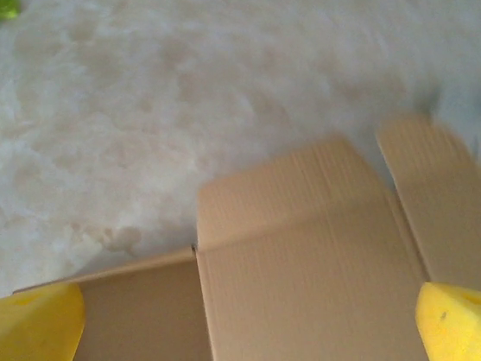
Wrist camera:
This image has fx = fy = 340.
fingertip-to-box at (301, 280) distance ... 0.142 metres
